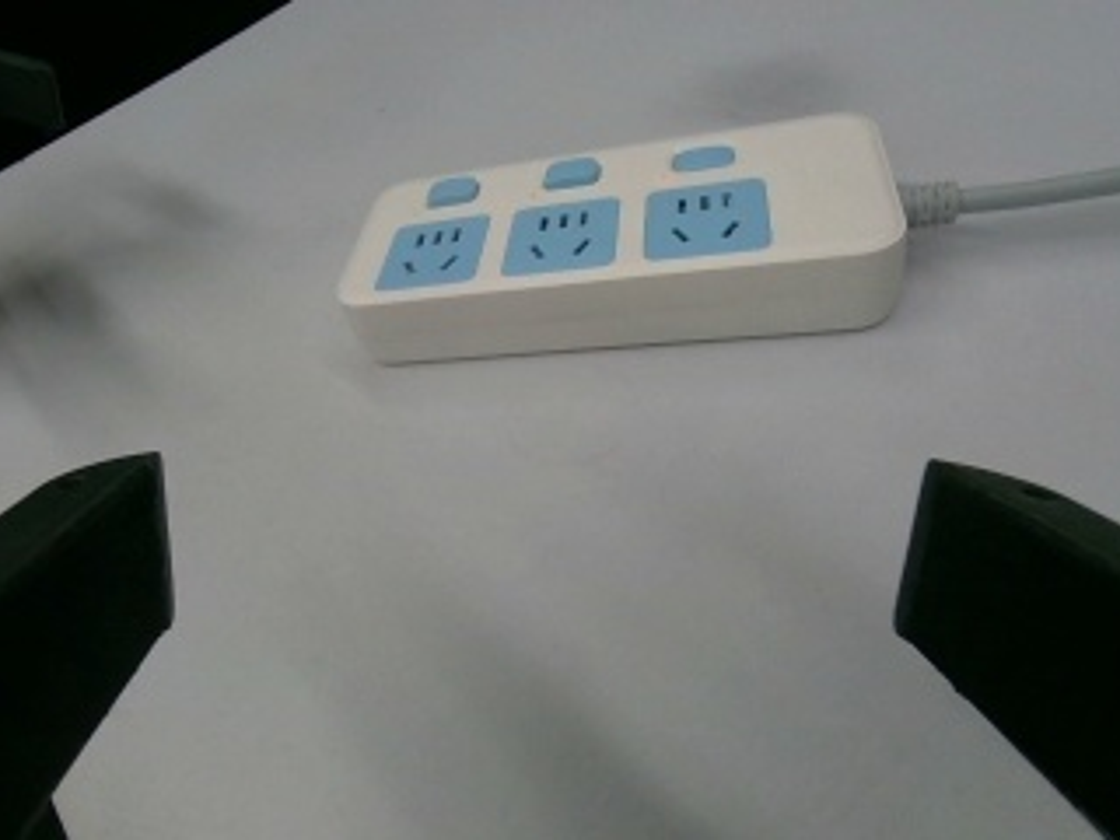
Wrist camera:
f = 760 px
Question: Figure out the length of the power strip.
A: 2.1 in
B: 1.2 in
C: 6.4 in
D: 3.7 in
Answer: C

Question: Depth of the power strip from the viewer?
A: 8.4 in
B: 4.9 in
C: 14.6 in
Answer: A

